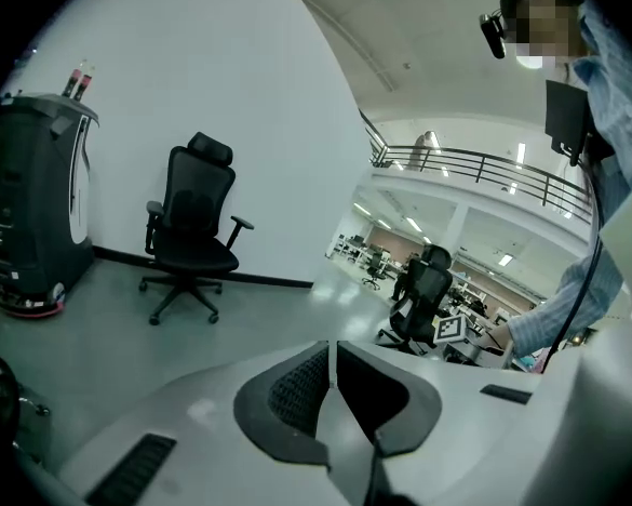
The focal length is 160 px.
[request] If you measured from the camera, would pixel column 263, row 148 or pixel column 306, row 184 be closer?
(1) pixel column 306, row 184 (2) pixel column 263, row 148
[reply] (2)
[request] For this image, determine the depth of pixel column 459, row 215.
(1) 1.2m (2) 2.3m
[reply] (2)
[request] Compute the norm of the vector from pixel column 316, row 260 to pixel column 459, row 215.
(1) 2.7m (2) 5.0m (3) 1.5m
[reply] (1)
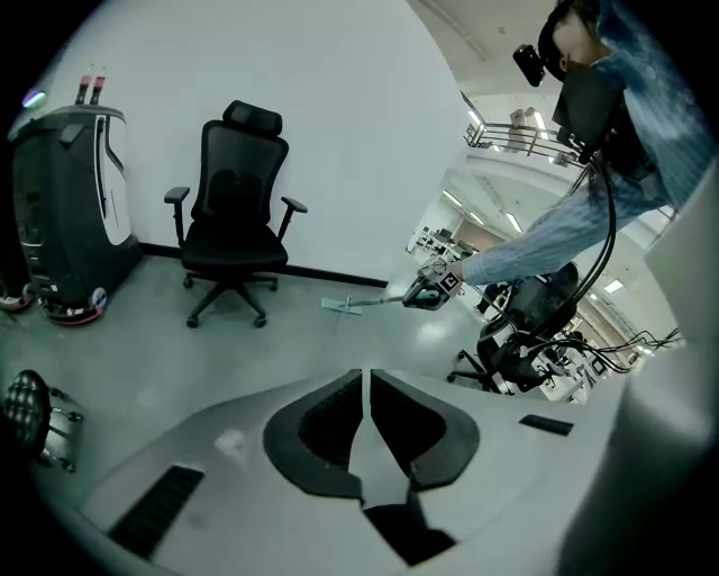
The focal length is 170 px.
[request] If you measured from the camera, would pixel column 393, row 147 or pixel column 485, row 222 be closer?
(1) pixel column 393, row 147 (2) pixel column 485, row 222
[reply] (1)
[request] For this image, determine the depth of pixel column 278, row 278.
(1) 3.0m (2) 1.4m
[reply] (2)
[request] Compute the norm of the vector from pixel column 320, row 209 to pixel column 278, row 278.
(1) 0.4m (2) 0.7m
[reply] (2)
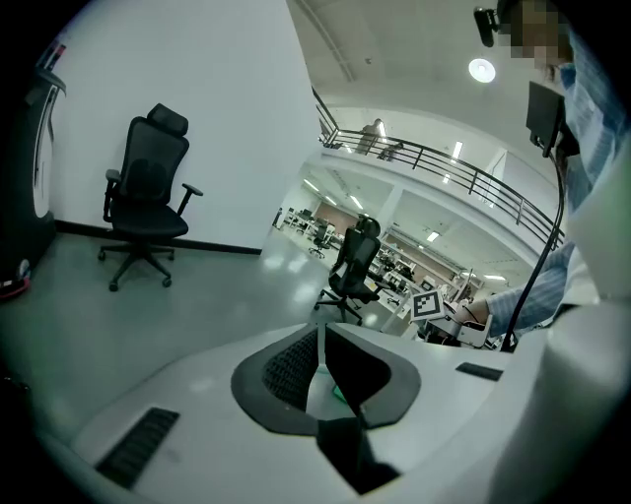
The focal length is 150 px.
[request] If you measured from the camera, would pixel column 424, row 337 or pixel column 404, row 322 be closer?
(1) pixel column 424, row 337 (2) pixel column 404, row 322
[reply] (1)
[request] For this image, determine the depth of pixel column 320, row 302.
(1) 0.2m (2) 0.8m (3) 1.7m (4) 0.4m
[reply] (3)
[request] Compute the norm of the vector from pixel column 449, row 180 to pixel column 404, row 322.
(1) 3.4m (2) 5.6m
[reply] (1)
